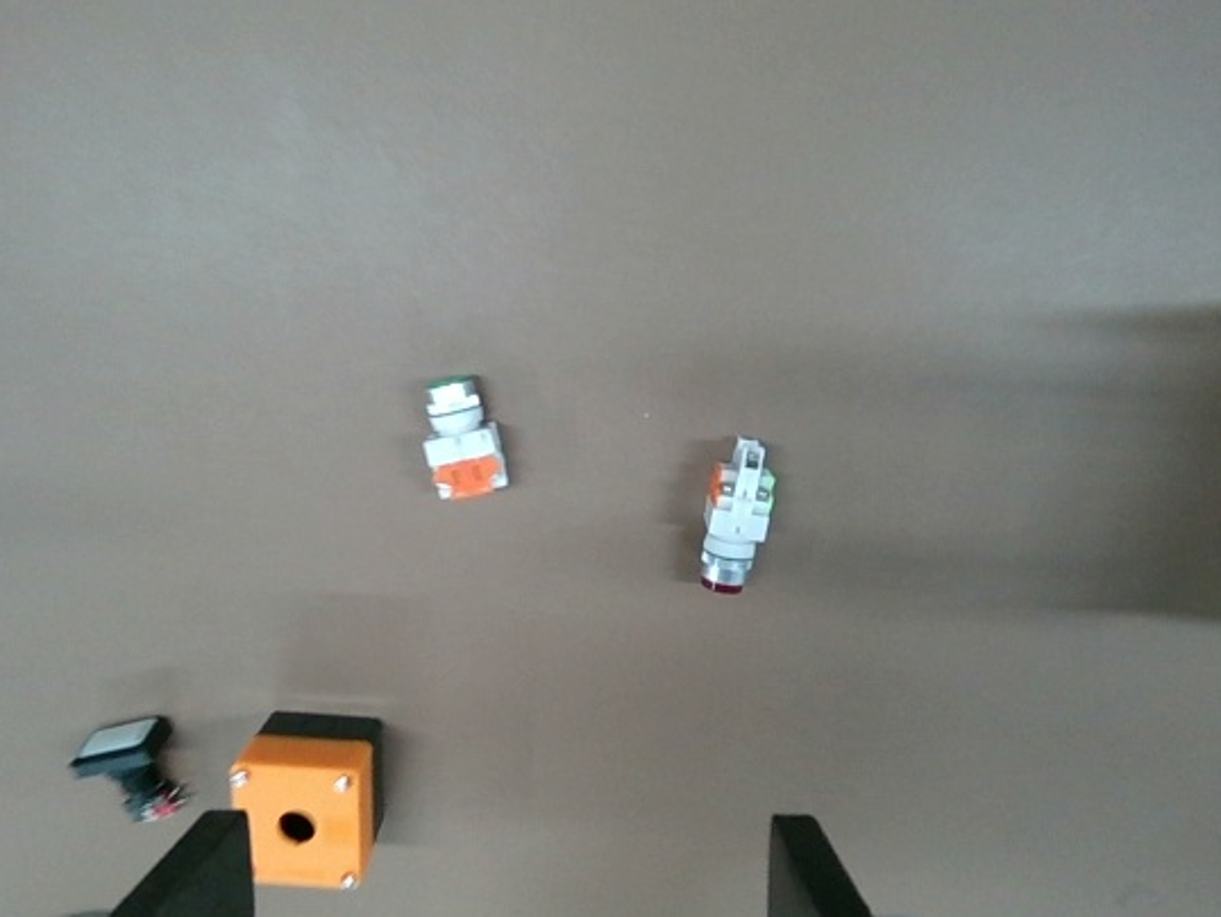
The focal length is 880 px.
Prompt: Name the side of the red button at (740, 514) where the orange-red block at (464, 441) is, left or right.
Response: left

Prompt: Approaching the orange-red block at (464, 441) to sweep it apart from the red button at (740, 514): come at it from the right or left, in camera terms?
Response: right

